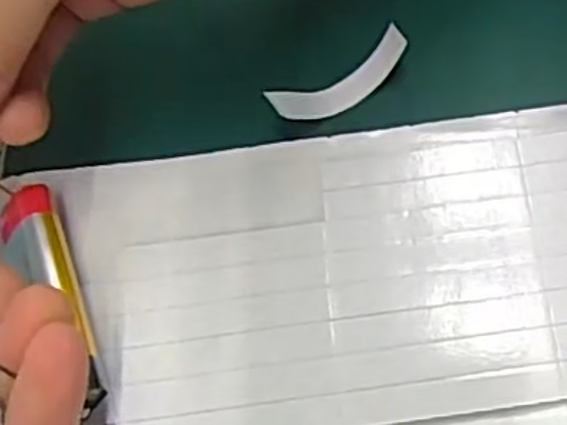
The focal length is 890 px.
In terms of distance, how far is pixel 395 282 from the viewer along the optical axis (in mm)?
204

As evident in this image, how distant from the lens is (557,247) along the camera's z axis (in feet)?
0.655

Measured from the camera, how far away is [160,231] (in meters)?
0.222

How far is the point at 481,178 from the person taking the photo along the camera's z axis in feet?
0.686

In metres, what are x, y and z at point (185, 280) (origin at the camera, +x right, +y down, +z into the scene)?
(-0.022, 0.016, 0.215)

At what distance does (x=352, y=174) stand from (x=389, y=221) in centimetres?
1.6

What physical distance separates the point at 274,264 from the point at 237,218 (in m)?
0.016

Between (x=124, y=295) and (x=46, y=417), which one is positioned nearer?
(x=46, y=417)

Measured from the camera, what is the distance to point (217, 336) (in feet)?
0.684

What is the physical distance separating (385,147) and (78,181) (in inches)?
3.02

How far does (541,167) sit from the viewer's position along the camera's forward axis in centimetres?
20.9

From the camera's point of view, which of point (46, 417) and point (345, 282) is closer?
point (46, 417)

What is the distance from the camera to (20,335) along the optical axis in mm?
184

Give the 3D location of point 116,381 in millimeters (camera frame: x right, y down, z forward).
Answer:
(-36, 37, 210)

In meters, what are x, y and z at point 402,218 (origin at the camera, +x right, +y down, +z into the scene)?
(0.028, 0.002, 0.210)

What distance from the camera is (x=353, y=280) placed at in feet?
0.678

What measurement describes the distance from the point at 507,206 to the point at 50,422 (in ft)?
0.349

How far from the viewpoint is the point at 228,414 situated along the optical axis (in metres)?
0.202

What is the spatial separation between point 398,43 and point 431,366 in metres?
0.082

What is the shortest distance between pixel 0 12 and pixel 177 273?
0.235 feet
